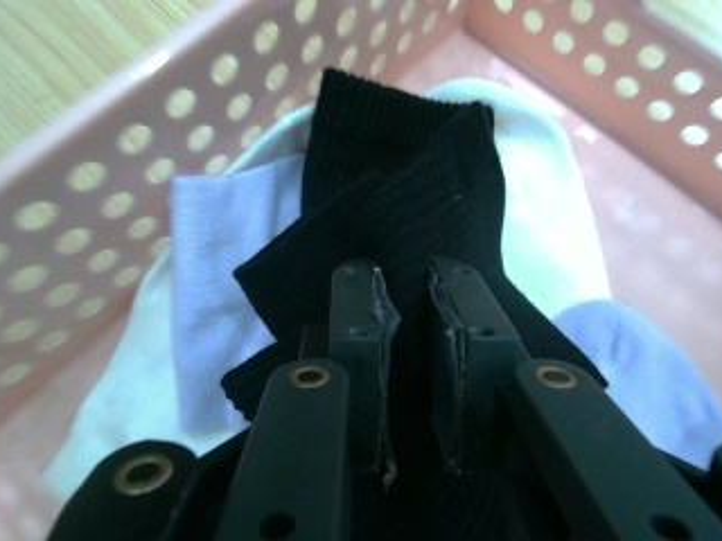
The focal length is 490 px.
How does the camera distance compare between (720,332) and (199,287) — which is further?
(720,332)

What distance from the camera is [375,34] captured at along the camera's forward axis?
0.172m

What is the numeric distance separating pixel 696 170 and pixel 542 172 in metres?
0.057

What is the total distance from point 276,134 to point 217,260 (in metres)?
0.045

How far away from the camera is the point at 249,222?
0.159 meters

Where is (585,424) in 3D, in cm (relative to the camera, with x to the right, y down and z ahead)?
(2.8, 1.9, 6.1)

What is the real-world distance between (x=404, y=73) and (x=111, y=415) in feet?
0.564

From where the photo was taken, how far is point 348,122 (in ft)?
0.525

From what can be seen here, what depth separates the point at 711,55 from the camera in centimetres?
15.7

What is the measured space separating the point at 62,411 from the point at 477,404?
0.153 m

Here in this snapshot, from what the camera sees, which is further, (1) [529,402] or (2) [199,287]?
(2) [199,287]

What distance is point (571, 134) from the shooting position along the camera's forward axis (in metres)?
0.201

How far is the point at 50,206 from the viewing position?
0.119 meters

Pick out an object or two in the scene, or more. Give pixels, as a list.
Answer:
- black ribbed sock (404, 170)

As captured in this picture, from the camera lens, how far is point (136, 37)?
0.219 meters

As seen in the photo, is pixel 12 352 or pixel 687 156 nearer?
pixel 12 352

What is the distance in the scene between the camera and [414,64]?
8.12 inches

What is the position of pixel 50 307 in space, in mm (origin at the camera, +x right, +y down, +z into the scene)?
(-92, 11, 143)
